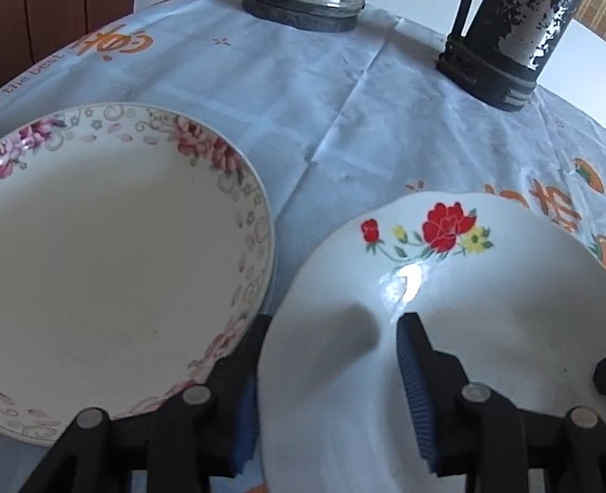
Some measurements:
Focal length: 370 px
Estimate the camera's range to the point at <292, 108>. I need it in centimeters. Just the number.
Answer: 27.4
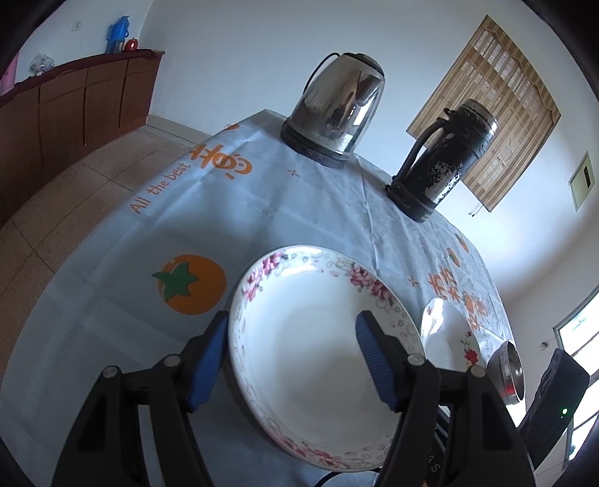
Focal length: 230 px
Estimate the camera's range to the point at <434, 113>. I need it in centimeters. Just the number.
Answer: 123.9
